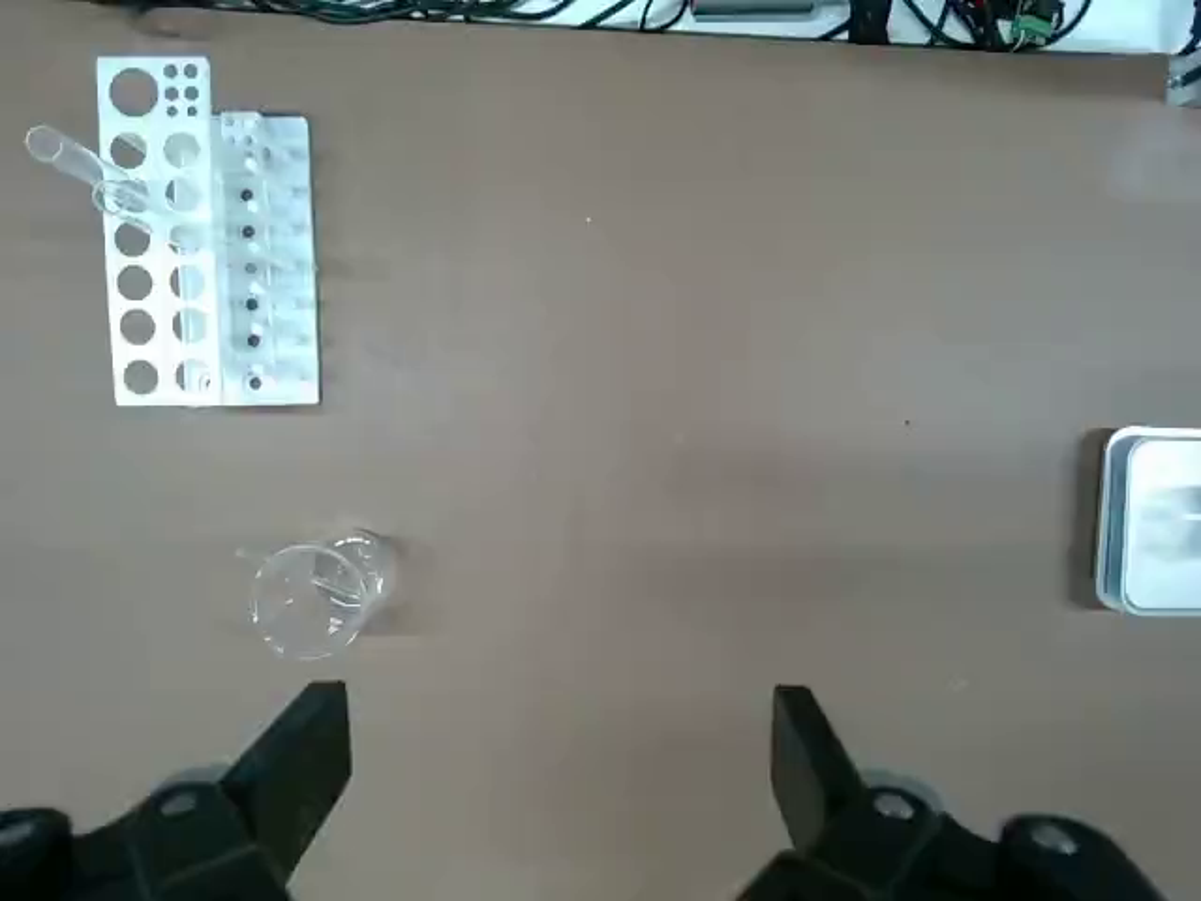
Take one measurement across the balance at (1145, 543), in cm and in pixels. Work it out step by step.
True span: about 14.9 cm
Endpoints: (1145, 427), (1145, 616)
Span in the image = 616 - 427 = 189 px
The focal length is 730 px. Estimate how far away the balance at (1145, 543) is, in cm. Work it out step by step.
Depth = focal length * true span / span in the image = 730 * 14.9 / 189 = 57.6 cm
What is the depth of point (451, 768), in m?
0.593
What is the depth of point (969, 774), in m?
0.607
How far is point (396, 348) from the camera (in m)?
0.574
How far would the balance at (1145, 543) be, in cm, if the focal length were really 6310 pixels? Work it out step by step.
Depth = focal length * true span / span in the image = 6310 * 14.9 / 189 = 497.5 cm
